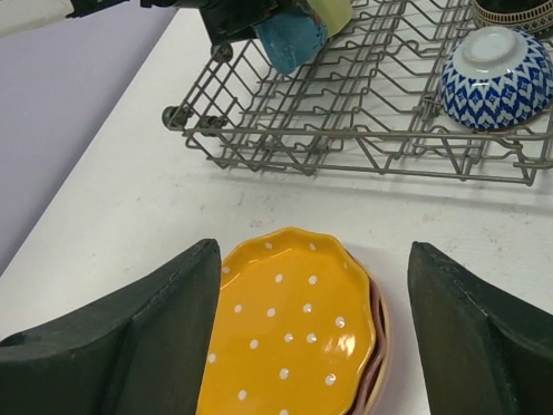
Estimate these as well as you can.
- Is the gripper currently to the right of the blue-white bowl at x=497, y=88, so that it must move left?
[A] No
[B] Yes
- A
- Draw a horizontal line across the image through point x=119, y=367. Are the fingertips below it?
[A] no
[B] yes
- A
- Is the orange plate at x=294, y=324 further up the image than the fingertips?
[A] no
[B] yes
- A
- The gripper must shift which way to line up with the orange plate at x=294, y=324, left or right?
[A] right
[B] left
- B
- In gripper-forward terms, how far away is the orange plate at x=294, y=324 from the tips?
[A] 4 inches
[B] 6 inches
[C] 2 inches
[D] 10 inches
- A
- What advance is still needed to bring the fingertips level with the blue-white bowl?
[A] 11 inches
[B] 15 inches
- A
